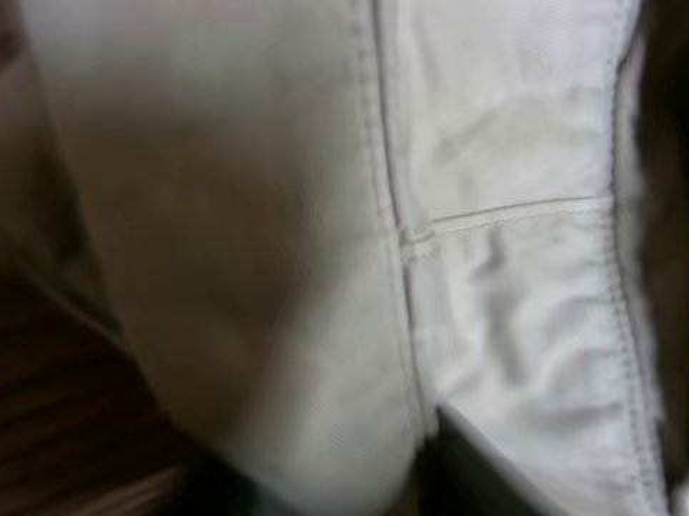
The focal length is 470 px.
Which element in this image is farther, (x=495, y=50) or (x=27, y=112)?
(x=495, y=50)

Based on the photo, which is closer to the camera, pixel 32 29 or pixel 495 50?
pixel 32 29

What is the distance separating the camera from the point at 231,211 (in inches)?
3.43

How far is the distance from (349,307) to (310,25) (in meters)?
0.053

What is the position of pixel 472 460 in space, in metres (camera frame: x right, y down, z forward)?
(0.019, 0.030, 0.068)

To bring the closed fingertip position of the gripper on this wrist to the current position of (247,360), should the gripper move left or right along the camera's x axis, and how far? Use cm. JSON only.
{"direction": "left", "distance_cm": 2.0}

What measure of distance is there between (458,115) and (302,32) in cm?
3.6

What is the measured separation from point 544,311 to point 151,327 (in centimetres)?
8.9

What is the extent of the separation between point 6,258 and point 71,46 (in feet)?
0.121

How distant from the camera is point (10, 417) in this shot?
0.277ft

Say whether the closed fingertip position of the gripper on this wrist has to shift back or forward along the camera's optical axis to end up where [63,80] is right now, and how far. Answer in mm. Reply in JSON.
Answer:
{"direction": "back", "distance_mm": 18}

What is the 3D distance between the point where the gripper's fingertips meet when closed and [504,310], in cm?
4.4

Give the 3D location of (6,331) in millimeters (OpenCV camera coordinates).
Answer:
(-59, 13, 82)

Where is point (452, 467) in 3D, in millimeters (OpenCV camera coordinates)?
(16, 30, 66)

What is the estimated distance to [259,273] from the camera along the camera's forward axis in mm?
89

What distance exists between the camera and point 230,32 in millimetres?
82

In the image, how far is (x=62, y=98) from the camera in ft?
0.254

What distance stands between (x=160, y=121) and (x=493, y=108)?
0.221ft

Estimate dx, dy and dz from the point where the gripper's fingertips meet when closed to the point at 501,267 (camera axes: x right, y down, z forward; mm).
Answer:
(35, -32, 12)

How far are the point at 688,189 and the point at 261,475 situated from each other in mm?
136

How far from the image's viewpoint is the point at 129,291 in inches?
3.36

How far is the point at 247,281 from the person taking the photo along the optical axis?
0.293 feet

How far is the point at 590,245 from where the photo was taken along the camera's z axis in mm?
116

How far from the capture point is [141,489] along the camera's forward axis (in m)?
0.095
